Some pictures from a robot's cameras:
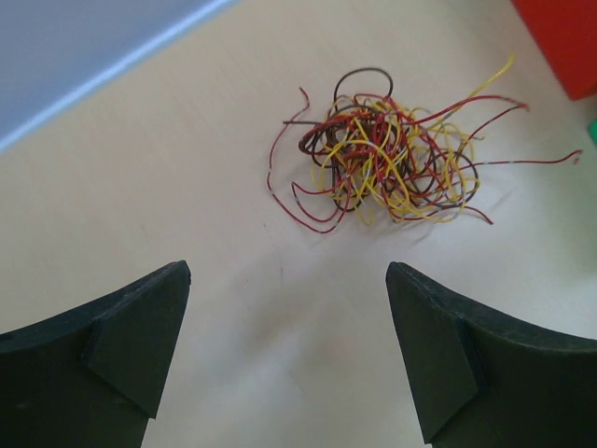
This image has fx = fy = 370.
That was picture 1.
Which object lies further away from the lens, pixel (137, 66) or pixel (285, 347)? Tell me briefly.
Pixel (137, 66), I'd say.
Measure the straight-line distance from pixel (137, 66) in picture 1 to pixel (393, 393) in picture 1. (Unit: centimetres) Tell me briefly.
They're about 29.2 cm apart.
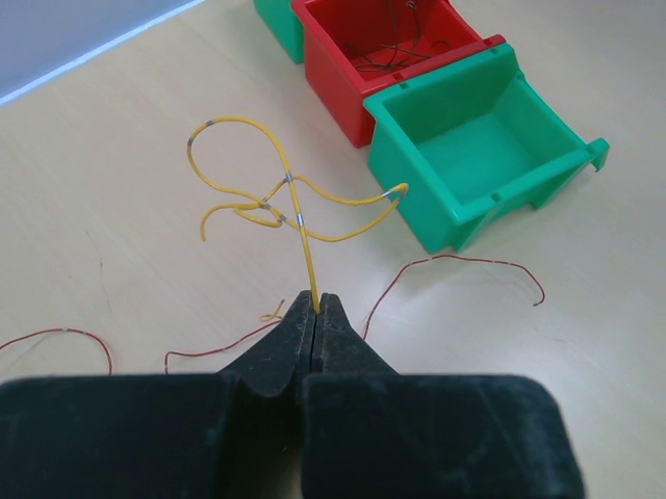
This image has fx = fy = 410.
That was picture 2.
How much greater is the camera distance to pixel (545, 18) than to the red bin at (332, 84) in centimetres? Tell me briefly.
11.9 cm behind.
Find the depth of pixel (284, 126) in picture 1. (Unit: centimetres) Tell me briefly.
25.7 cm, roughly.
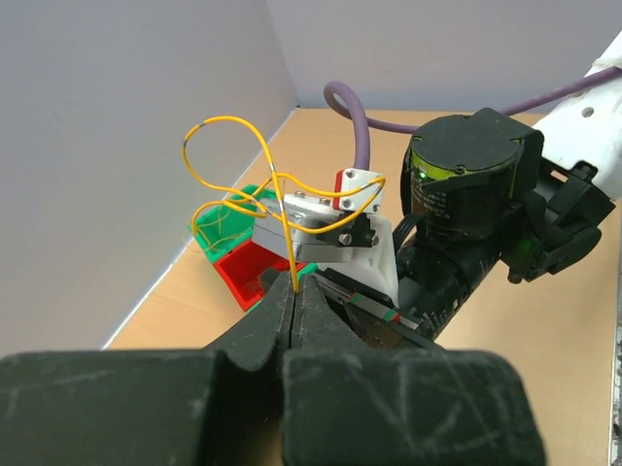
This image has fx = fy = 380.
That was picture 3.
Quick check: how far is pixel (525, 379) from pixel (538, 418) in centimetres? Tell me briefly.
I get 4.5 cm.
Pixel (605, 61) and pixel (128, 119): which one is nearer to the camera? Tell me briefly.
It's pixel (605, 61).
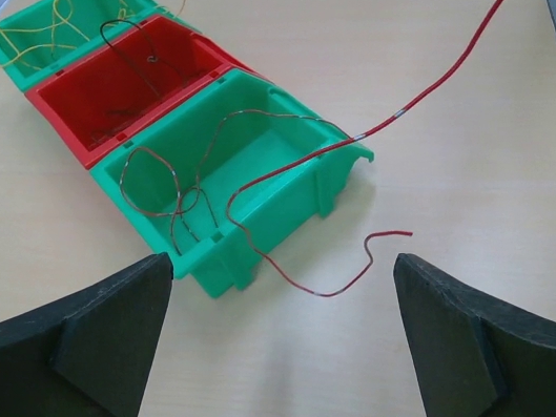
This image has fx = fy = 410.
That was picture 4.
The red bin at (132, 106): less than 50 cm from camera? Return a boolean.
True
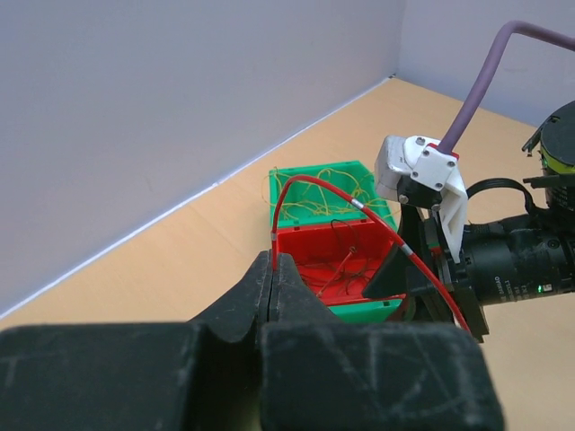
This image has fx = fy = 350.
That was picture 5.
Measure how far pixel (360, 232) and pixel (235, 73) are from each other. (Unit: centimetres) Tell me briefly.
Close to 32.8 cm.
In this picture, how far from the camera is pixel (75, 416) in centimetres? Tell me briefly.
It's roughly 2.9 cm from the lens.
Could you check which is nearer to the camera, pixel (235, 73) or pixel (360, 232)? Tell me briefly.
Pixel (360, 232) is closer to the camera.
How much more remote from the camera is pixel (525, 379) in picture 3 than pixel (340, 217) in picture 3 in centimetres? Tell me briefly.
About 27.4 cm.
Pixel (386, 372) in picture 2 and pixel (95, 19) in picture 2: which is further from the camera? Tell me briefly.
I think pixel (95, 19) in picture 2.
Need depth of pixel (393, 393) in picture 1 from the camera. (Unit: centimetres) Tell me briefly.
About 22.1 cm from the camera.
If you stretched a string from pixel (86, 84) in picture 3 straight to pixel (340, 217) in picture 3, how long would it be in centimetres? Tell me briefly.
~55.7 cm
